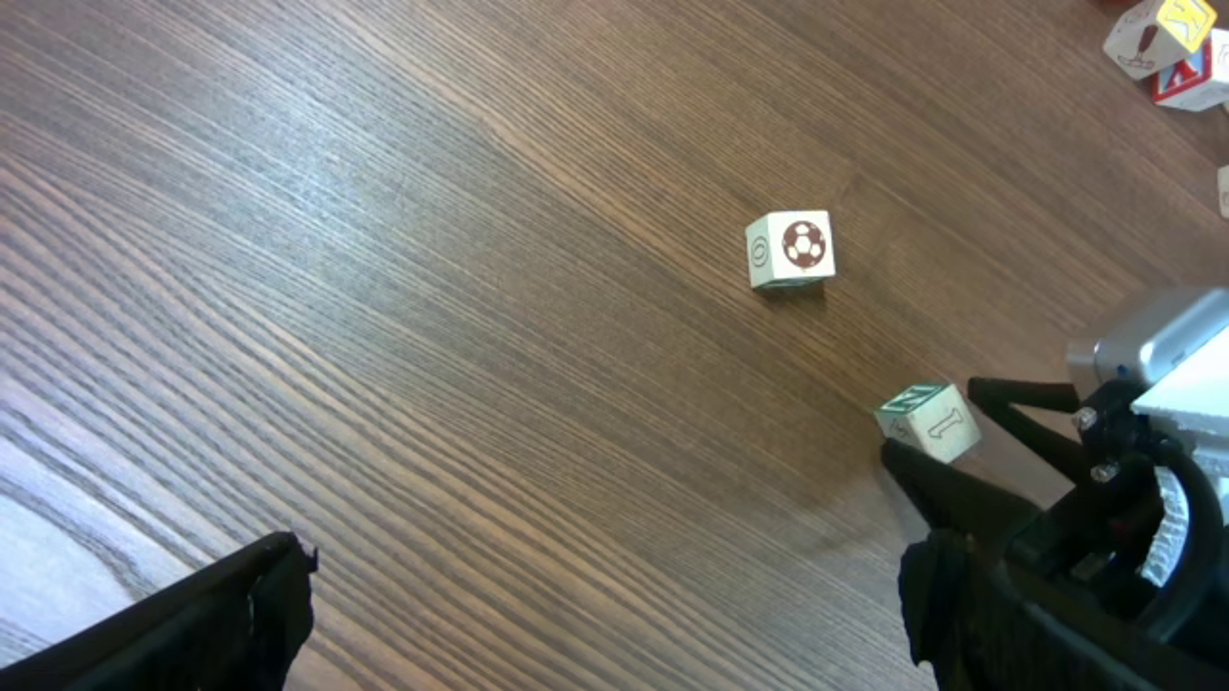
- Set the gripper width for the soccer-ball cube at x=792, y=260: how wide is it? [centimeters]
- 3.6 centimeters
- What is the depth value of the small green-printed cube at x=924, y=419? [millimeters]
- 285 millimeters
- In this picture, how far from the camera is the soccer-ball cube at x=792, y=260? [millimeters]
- 277 millimeters
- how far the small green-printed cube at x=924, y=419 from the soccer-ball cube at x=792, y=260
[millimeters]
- 96 millimeters
